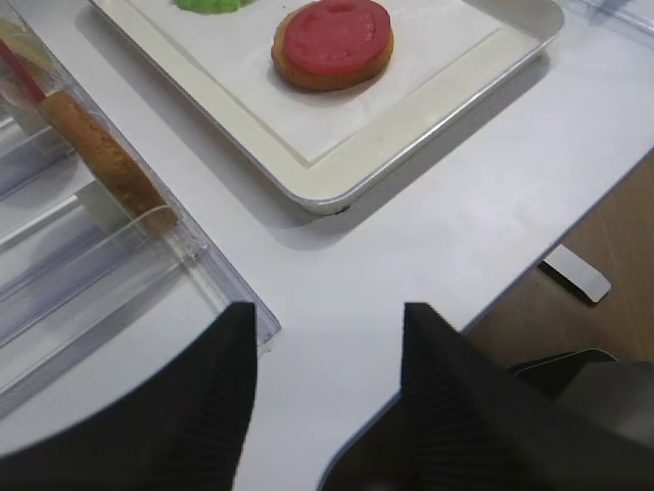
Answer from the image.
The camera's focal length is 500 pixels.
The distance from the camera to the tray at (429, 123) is 36.0 centimetres.
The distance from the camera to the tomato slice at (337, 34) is 38.4 centimetres.
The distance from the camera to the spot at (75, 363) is 29.4 centimetres.
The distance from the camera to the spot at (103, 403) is 28.0 centimetres.
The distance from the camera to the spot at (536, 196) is 32.2 centimetres.
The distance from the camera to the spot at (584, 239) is 117.1 centimetres.
